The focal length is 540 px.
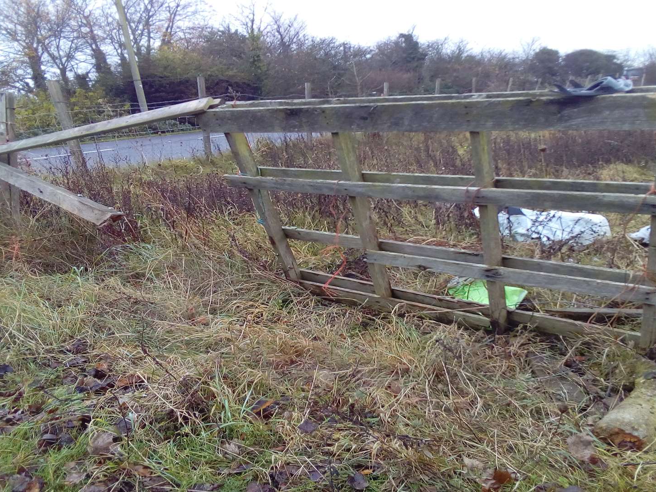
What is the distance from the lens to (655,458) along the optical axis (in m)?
2.56

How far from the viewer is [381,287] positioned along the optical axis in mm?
4140

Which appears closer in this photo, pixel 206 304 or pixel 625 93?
pixel 625 93

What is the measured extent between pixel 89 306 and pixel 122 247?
4.26 feet

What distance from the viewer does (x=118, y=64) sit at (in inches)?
895

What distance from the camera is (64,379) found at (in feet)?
11.7

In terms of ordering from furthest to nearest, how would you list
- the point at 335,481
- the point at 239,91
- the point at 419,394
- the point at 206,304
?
1. the point at 239,91
2. the point at 206,304
3. the point at 419,394
4. the point at 335,481

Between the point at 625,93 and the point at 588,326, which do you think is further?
the point at 588,326

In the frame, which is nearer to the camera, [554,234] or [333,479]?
[333,479]

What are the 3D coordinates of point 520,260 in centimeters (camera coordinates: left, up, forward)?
(-129, -10, 357)

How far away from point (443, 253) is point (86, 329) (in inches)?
109

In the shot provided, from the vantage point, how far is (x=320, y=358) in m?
3.59

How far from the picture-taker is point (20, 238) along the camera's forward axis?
5.57 m

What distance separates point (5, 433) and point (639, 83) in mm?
16304

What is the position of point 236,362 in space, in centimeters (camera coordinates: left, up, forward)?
(59, -75, 349)

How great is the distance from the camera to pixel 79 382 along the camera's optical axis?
348cm

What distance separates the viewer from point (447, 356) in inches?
134

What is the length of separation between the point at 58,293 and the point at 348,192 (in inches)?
110

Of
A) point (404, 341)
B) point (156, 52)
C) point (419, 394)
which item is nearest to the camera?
point (419, 394)

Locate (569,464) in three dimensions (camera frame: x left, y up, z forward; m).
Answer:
(-1.16, -1.05, 2.56)

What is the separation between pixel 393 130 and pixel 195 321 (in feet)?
7.13

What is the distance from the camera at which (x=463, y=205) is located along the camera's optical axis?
5.51 m

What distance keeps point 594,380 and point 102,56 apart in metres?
24.6
